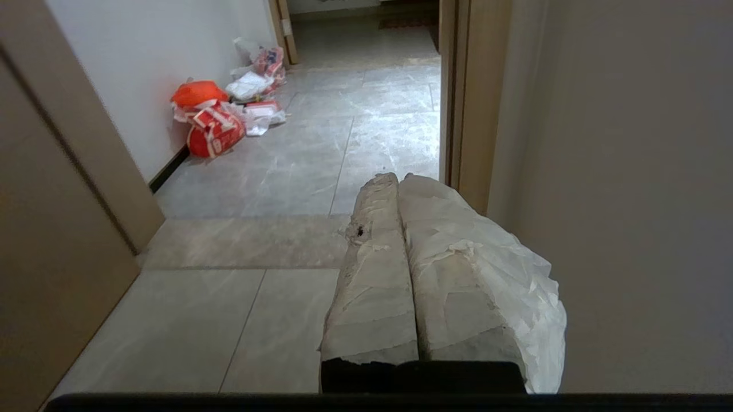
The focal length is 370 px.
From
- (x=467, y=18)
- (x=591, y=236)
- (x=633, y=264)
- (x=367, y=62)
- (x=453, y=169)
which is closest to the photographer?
(x=633, y=264)

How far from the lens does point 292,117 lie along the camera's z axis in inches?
77.53

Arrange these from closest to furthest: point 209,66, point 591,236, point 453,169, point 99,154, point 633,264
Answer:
point 633,264
point 591,236
point 453,169
point 99,154
point 209,66

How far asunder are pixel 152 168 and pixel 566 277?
153.4cm

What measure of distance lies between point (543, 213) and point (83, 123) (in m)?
1.173

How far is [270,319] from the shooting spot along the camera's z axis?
3.136ft

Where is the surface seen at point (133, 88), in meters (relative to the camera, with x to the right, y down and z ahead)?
(-0.894, -0.462, 1.409)

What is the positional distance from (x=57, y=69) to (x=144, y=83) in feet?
1.838

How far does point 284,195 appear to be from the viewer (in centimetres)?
139.2

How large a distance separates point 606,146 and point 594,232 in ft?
0.401

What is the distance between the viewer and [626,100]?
429 mm

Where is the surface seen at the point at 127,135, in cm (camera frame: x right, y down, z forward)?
(-89.5, -27.6, 137.8)

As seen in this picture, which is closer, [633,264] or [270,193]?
[633,264]

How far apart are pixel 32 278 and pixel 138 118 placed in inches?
32.48

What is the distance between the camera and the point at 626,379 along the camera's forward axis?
18.02 inches

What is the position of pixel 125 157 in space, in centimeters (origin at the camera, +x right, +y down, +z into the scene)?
(-75.4, -16.2, 114.7)

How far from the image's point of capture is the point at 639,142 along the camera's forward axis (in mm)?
408

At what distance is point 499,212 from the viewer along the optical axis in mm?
903

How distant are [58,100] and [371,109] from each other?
1326 millimetres

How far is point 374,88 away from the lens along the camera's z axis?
85.84 inches

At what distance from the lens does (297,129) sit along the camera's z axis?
6.058 ft

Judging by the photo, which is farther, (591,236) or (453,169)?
(453,169)

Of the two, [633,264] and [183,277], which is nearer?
[633,264]
